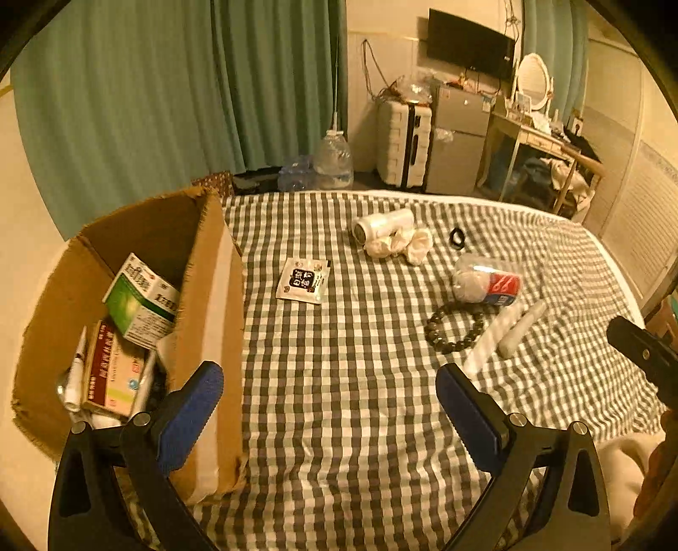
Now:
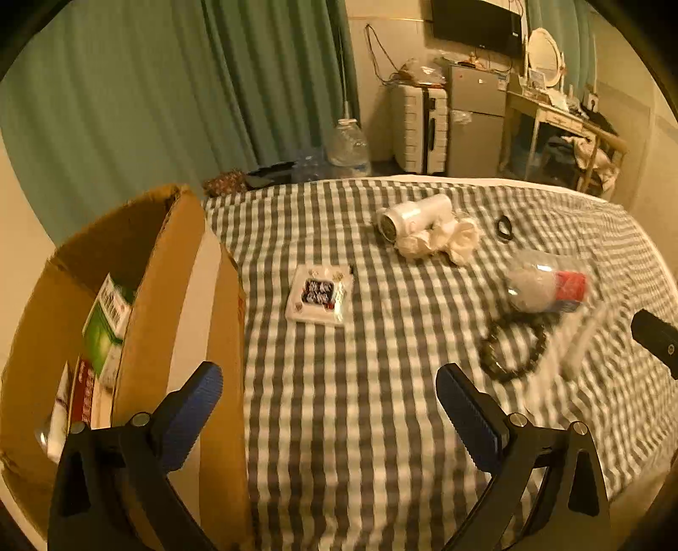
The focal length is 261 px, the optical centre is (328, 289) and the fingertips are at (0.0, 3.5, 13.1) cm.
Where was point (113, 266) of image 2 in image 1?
[136, 247]
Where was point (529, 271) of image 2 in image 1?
[471, 271]
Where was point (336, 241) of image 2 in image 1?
[317, 241]
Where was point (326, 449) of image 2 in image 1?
[305, 391]
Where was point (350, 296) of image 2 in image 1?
[327, 283]
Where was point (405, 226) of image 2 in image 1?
[373, 233]
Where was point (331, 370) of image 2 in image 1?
[310, 336]
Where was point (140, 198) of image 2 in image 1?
[174, 193]
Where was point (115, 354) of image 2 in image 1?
[142, 315]
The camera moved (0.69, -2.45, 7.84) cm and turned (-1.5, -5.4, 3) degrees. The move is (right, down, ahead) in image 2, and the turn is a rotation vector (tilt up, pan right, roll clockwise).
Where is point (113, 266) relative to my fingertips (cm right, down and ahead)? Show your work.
Same point in image 1: (136, 247)
Lens distortion: too large to triangulate
Estimated depth ≈ 21.0 cm
Right of the camera ≈ -23.3 cm
Down from the camera ≈ -2.5 cm
Offset = (right, down, depth) - fingertips = (-23.3, -2.5, 21.0) - (0.0, 3.5, 13.1) = (-23.3, -6.0, 7.9) cm
Between the fingers? no
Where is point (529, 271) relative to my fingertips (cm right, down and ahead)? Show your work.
Same point in image 1: (471, 271)
Lens distortion: too large to triangulate
Estimated depth ≈ 19.0 cm
Right of the camera ≈ 18.8 cm
Down from the camera ≈ -1.7 cm
Offset = (right, down, depth) - fingertips = (18.8, -1.7, 19.0) - (0.0, 3.5, 13.1) = (18.8, -5.2, 5.9) cm
Between the fingers? no
